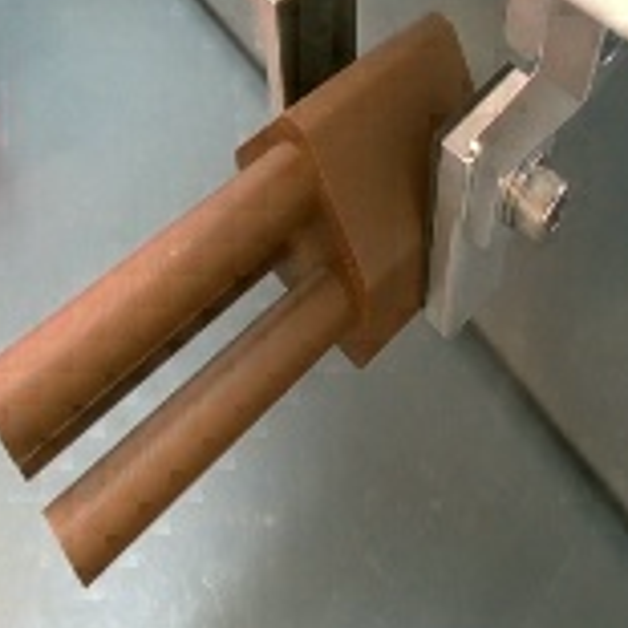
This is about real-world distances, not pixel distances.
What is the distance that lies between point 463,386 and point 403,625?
67mm

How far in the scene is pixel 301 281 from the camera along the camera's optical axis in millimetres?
122

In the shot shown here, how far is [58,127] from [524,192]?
23.8 centimetres

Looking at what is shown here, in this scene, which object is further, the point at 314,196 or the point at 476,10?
the point at 476,10

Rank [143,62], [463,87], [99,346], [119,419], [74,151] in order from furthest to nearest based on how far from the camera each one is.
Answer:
[143,62], [74,151], [119,419], [463,87], [99,346]

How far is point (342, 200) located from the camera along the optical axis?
113mm

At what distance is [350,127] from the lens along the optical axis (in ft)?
0.37

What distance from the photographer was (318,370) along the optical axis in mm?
223

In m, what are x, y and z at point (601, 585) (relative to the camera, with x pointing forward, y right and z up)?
(0.184, 0.088, -0.062)

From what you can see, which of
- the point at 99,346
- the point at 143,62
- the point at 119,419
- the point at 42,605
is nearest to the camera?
the point at 99,346

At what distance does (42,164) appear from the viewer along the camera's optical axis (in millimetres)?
276

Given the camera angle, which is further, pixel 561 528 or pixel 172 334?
pixel 561 528

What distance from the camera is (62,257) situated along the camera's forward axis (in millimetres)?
251

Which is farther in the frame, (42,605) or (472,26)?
(472,26)

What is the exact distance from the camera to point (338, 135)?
0.11 metres

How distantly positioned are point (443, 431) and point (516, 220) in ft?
0.35

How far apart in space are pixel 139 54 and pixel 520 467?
0.23 metres

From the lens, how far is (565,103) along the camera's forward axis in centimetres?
10.3

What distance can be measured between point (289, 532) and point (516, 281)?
99 millimetres

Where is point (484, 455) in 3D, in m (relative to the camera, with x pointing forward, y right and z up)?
(0.206, 0.057, -0.035)

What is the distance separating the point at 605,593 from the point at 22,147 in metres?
0.26

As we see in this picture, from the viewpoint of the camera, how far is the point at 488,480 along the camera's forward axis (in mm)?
202

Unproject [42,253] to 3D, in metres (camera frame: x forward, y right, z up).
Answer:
(0.253, -0.105, 0.018)
